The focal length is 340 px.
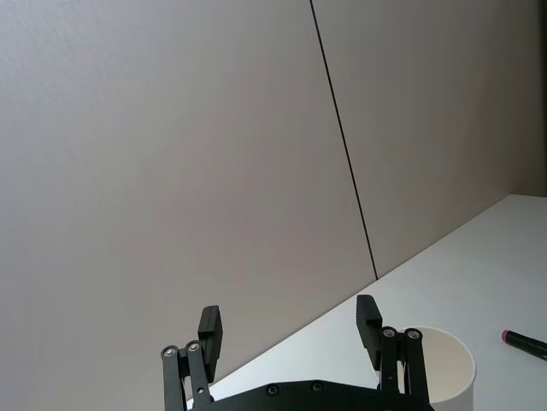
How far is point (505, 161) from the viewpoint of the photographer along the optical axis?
759 millimetres

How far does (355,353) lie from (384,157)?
0.323m

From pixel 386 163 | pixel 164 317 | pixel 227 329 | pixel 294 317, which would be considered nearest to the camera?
pixel 164 317

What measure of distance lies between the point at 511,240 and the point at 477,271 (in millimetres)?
123

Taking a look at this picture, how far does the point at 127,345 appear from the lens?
1.401 feet

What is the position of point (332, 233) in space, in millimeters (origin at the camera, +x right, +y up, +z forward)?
(94, -54, 558)

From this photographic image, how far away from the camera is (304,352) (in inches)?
19.60

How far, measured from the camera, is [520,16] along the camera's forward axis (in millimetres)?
708

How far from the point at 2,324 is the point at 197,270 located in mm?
217

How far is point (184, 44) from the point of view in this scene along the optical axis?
0.416m

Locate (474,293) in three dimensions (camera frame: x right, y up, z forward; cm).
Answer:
(31.2, -14.5, 52.2)

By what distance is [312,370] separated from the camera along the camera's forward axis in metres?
0.462

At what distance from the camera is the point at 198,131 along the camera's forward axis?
1.436 ft

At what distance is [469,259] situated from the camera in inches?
23.68

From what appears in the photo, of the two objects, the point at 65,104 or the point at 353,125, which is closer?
the point at 65,104

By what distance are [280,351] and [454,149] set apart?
509mm

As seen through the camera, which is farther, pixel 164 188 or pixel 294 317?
pixel 294 317

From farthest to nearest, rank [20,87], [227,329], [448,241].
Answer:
[448,241] > [227,329] > [20,87]

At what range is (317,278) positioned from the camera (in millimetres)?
555

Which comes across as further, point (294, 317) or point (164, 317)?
point (294, 317)

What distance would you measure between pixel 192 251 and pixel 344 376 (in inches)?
10.22

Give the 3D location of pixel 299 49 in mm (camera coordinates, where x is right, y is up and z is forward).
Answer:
(36, 220, 489)

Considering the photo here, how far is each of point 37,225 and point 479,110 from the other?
2.582 feet
